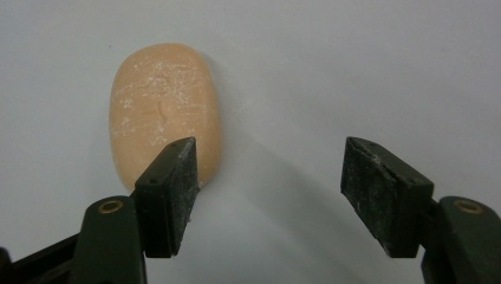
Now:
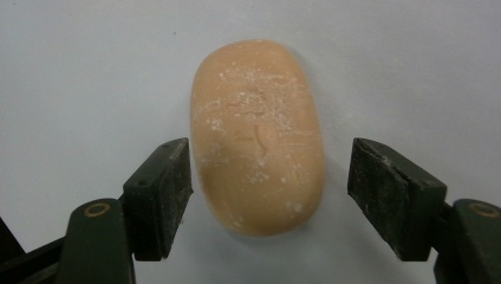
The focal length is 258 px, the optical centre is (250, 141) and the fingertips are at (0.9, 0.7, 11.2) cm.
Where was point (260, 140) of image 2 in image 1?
[161, 112]
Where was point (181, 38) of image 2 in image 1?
[115, 50]
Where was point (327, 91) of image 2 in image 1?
[232, 85]
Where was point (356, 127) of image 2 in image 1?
[255, 111]
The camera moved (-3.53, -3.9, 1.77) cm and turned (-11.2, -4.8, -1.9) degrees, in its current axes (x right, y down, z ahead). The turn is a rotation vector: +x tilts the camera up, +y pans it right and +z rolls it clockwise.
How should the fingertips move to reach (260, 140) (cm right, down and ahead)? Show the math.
In image 1: (161, 112)
Lens distortion: small
Corrected for the turn = (161, 112) rotated by (11.2, 4.8, 1.9) degrees = (183, 58)
Disparity in y = 58 - 140 = -82 px
Pixels from centre = 58 - 141 = -83 px
Depth = (focal length * move down - pixels from centre * move ahead) / disparity = (258 * (-3.9) - (-83) * 1.77) / (-82) = (-1006.2 - (-146.91)) / (-82) = -859.29 / (-82) = 10.5 cm
Right of the camera = (x - centre x) * depth / focal length = (260 - 250) * 10.5 / 258 = 0.4 cm
Down from the camera = (y - centre y) * depth / focal length = (140 - 141) * 10.5 / 258 = 0.0 cm
Offset = (right, down, depth) - fingertips = (0.4, 0.0, 10.5) - (0.9, 0.7, 11.2) = (-0.5, -0.7, -0.7) cm
Is that point where the fingertips would close? yes
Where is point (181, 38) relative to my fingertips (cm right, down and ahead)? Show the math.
In image 1: (115, 50)
Lens distortion: small
Corrected for the turn = (115, 50) rotated by (11.2, 4.8, 1.9) degrees = (134, -11)
Disparity in y = -11 - 38 = -49 px
Pixels from centre = -11 - 141 = -152 px
Depth = (focal length * move down - pixels from centre * move ahead) / disparity = (258 * (-3.9) - (-152) * 1.77) / (-49) = (-1006.2 - (-269.04)) / (-49) = -737.16 / (-49) = 15.0 cm
Right of the camera = (x - centre x) * depth / focal length = (181 - 250) * 15.0 / 258 = -4.0 cm
Down from the camera = (y - centre y) * depth / focal length = (38 - 141) * 15.0 / 258 = -6.0 cm
Offset = (right, down, depth) - fingertips = (-4.0, -6.0, 15.0) - (0.9, 0.7, 11.2) = (-4.9, -6.7, 3.8) cm
Is that point where the fingertips would close? no
